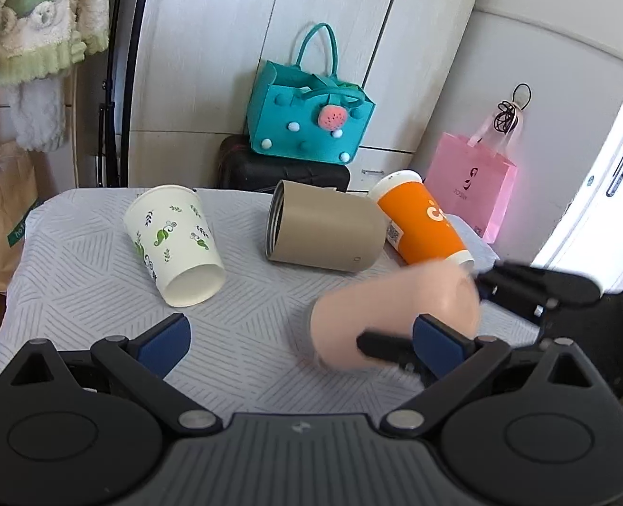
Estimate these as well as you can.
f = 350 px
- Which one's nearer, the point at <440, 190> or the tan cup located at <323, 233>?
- the tan cup located at <323, 233>
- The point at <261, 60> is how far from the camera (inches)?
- around 32.9 inches
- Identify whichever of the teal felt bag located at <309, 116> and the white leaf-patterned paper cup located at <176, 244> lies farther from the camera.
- the teal felt bag
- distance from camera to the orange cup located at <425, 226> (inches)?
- around 14.4 inches
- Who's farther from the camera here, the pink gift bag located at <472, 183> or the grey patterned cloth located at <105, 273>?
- the pink gift bag
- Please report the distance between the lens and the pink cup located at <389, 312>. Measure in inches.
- around 7.7 inches
